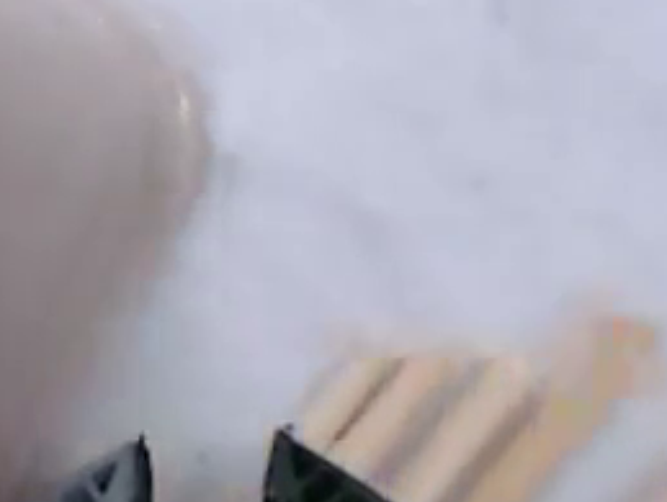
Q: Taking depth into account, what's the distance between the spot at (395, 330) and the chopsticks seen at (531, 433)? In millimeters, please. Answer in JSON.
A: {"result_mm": 20}
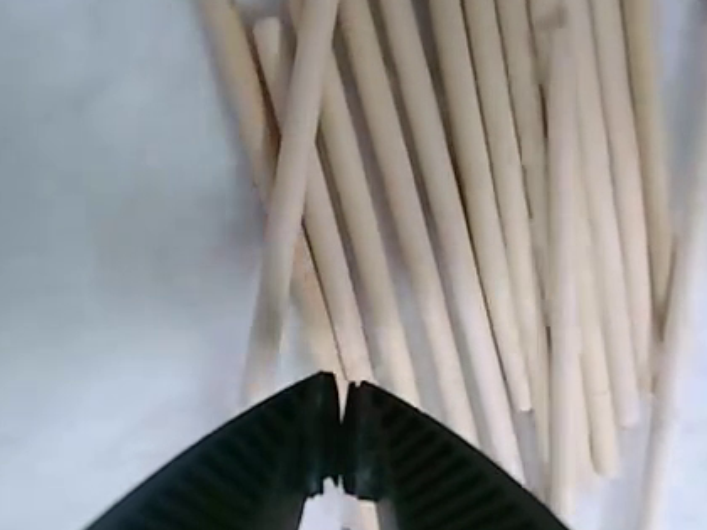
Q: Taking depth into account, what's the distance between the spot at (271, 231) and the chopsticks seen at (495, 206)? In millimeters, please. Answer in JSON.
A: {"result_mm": 45}
